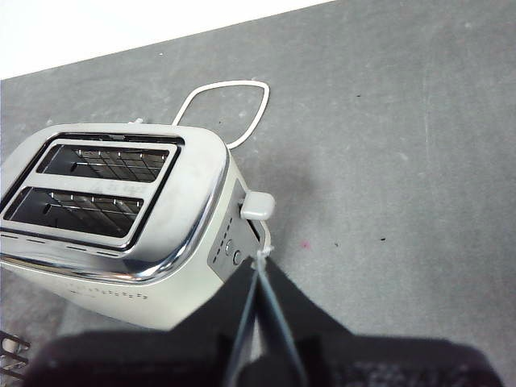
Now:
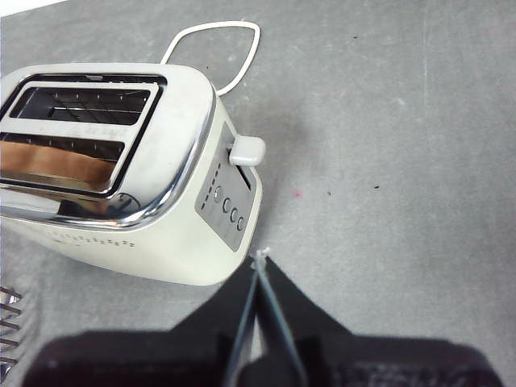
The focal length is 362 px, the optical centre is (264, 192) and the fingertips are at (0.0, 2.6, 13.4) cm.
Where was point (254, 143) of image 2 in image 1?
[264, 198]
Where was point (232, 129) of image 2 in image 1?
[243, 185]
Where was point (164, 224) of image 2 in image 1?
[178, 278]
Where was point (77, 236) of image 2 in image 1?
[93, 288]
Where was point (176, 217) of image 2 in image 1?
[189, 271]
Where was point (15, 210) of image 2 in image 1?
[34, 261]
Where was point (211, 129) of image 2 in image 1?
[224, 186]
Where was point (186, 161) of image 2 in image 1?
[200, 217]
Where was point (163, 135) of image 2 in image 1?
[179, 192]
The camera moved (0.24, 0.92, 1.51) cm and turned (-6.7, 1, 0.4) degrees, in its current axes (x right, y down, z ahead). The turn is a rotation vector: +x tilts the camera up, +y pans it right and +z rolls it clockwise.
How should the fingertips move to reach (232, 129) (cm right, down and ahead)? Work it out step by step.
In image 1: (243, 185)
Lens distortion: small
With the camera's turn undone = (243, 185) rotated by (6.7, -1, -0.4) degrees = (236, 142)
Disparity in y = 142 - 129 = 13 px
Pixels from centre = 142 - 192 = -50 px
Depth = (focal length * move down - pixels from centre * move ahead) / disparity = (362 * 0.92 - (-50) * 1.51) / 13 = (333.04 - (-75.5)) / 13 = 408.54 / 13 = 31.4 cm
Right of the camera = (x - centre x) * depth / focal length = (232 - 264) * 31.4 / 362 = -2.8 cm
Down from the camera = (y - centre y) * depth / focal length = (129 - 192) * 31.4 / 362 = -5.5 cm
Offset = (right, down, depth) - fingertips = (-2.8, -5.5, 31.4) - (0.0, 2.6, 13.4) = (-2.8, -8.1, 18.0) cm
Between the fingers? no
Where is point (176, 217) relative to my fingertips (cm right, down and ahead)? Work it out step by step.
In image 1: (189, 271)
Lens distortion: small
With the camera's turn undone = (189, 271) rotated by (6.7, -1, -0.4) degrees = (184, 228)
Disparity in y = 228 - 217 = 11 px
Pixels from centre = 228 - 192 = 36 px
Depth = (focal length * move down - pixels from centre * move ahead) / disparity = (362 * 0.92 - 36 * 1.51) / 11 = (333.04 - 54.36) / 11 = 278.68 / 11 = 25.3 cm
Right of the camera = (x - centre x) * depth / focal length = (176 - 264) * 25.3 / 362 = -6.2 cm
Down from the camera = (y - centre y) * depth / focal length = (217 - 192) * 25.3 / 362 = 1.7 cm
Offset = (right, down, depth) - fingertips = (-6.2, 1.7, 25.3) - (0.0, 2.6, 13.4) = (-6.2, -0.9, 11.9) cm
Between the fingers? no
